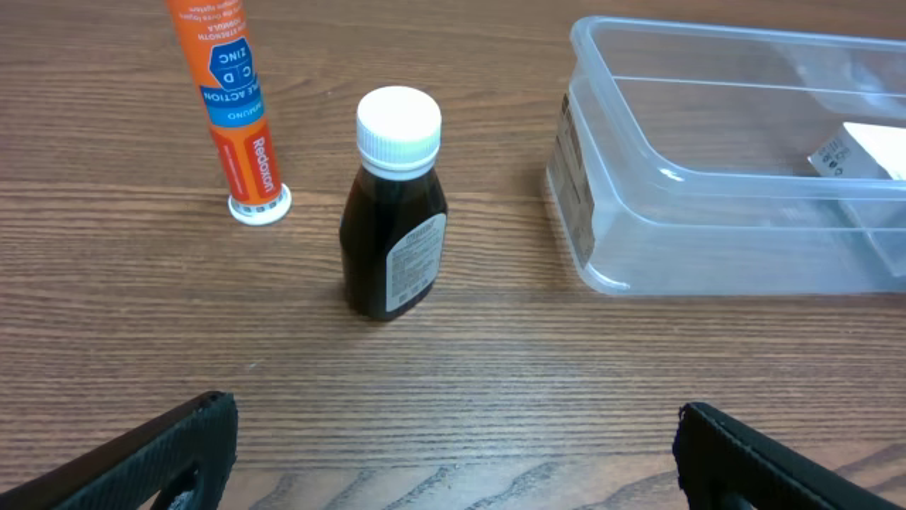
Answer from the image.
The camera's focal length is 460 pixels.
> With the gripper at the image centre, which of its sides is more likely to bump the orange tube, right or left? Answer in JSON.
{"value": "left"}
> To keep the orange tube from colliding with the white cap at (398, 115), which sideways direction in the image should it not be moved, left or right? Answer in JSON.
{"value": "right"}
